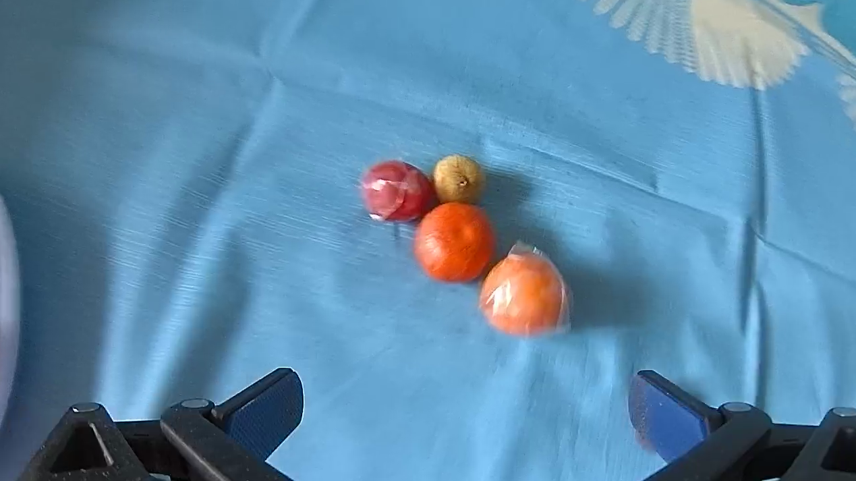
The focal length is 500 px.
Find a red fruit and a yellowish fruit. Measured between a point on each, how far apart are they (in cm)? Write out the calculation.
Red fruit: pixel (399, 193), depth: about 22.9 cm
Yellowish fruit: pixel (459, 178), depth: about 23.6 cm
Difference across the image: about 2.8 cm
Depth difference = 23.6 - 22.9 = 0.7 cm
Total distance = sqrt(difference across the image^2 + depth difference^2) = sqrt(2.8^2 + 0.7^2) = 2.9 cm
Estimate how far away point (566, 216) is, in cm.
26.0
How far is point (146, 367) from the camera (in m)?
0.195
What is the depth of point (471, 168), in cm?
24.0
